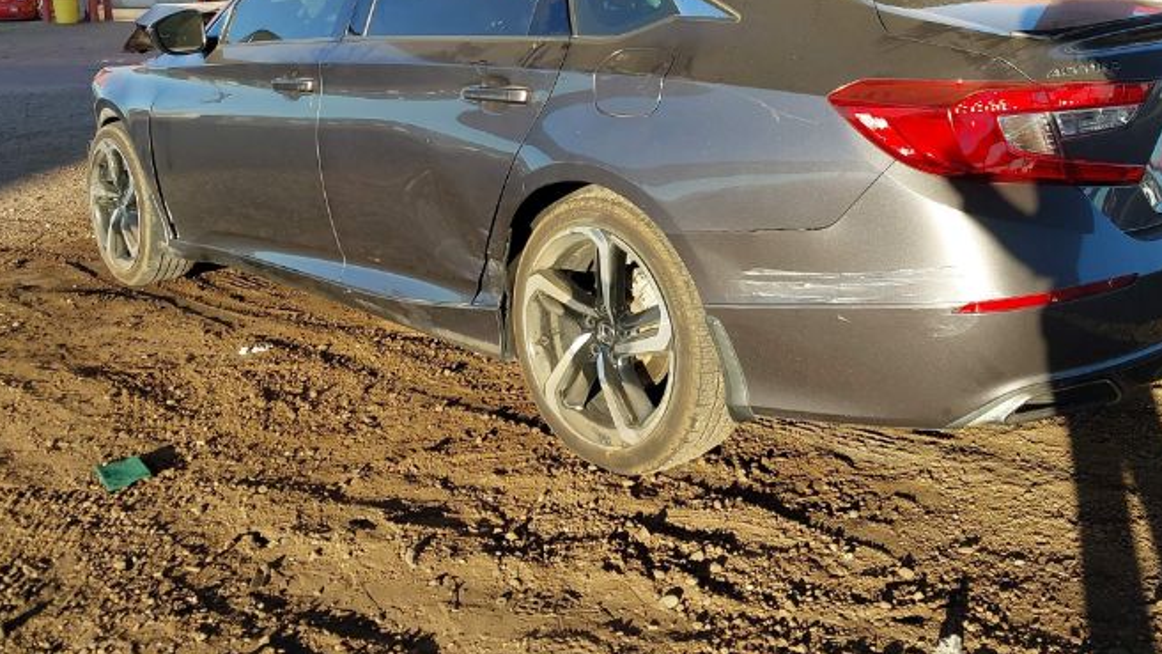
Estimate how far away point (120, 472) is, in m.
2.959
